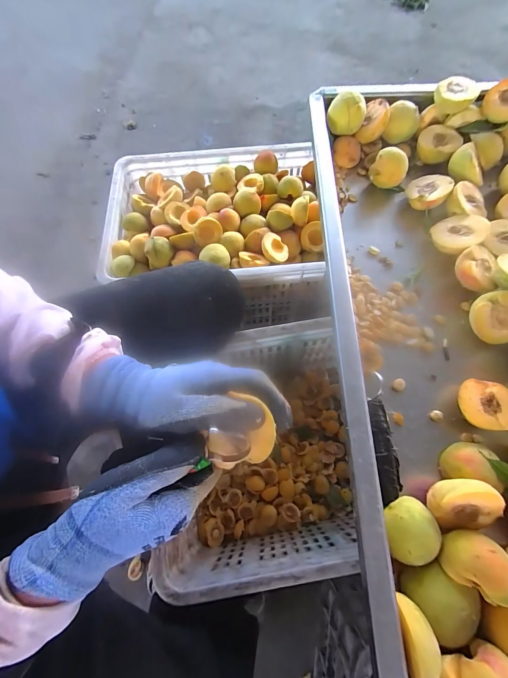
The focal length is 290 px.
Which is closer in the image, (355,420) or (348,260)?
(355,420)

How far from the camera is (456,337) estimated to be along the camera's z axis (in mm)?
366

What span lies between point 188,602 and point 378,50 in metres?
2.080

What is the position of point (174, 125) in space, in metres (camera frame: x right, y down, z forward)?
(-0.331, -0.884, 1.215)

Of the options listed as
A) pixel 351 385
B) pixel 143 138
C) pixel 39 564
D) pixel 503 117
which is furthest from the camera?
pixel 143 138

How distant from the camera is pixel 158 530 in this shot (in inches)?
7.95

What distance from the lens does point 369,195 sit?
47.1cm

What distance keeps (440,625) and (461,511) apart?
0.090 metres

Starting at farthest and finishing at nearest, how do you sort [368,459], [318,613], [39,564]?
[318,613] > [368,459] > [39,564]

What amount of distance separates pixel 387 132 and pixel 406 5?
1.702 meters

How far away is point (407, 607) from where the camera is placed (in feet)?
0.773

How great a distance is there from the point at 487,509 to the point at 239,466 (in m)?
0.436

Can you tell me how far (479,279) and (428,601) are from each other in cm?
33.9

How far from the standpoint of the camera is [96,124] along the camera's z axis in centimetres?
123.4

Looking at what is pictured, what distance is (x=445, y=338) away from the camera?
0.364 m

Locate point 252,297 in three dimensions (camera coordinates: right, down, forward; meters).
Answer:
(-0.004, -0.095, 0.662)

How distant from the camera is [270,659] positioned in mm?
550

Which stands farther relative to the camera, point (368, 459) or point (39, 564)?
point (368, 459)

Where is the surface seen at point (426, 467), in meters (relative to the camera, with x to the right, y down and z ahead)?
(0.182, 0.135, 0.309)

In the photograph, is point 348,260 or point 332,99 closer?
point 348,260

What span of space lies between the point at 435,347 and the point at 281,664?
652 millimetres

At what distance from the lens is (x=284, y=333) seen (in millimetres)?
518

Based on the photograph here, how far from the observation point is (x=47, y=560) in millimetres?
192
